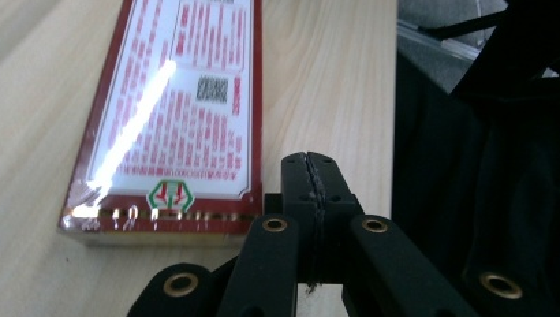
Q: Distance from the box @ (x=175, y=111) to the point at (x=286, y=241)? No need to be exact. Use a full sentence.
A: The box @ (x=175, y=111) lies at a distance from the point at (x=286, y=241) of about 7 centimetres.
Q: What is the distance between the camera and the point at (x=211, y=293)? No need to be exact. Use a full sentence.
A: In this image, the depth of the point at (x=211, y=293) is roughly 5 centimetres.
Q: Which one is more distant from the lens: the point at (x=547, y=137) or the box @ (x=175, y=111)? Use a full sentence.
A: Measured from the camera, the farther of the point at (x=547, y=137) and the box @ (x=175, y=111) is the point at (x=547, y=137).
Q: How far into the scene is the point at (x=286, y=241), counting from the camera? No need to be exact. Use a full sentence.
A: The distance between the camera and the point at (x=286, y=241) comes out to 6 centimetres.
